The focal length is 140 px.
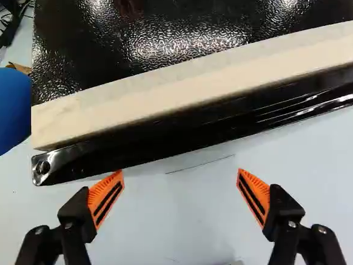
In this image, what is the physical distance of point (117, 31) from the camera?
0.186 meters

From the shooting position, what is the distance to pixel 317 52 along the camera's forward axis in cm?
15.2

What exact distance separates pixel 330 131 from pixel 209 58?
46.88 inches

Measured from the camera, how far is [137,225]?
0.827 meters

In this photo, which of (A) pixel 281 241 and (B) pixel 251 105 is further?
(B) pixel 251 105

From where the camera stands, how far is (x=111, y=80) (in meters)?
0.167

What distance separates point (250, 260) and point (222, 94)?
1008mm

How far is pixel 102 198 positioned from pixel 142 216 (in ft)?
2.769

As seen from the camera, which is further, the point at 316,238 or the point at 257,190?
the point at 257,190

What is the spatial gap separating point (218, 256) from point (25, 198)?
50.60 inches

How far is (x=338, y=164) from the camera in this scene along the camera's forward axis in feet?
2.710

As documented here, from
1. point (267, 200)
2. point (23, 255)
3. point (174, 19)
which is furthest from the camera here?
point (174, 19)

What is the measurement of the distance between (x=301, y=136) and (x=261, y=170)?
0.344 metres

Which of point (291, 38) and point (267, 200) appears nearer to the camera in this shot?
point (267, 200)

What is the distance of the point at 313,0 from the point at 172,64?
0.192 m

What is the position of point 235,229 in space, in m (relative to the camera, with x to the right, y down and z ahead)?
(0.334, 0.557, 0.780)

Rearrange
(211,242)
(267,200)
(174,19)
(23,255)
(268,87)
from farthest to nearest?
(211,242) > (174,19) > (268,87) > (267,200) > (23,255)

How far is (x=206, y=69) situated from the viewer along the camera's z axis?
15.6 cm

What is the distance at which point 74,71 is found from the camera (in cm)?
17.5

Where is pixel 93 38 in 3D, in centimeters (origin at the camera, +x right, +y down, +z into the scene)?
(-10.2, -11.5, 18.6)

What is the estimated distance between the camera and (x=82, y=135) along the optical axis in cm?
15.2

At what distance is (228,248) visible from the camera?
756 mm

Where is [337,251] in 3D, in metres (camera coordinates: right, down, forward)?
(0.100, 0.073, 0.078)
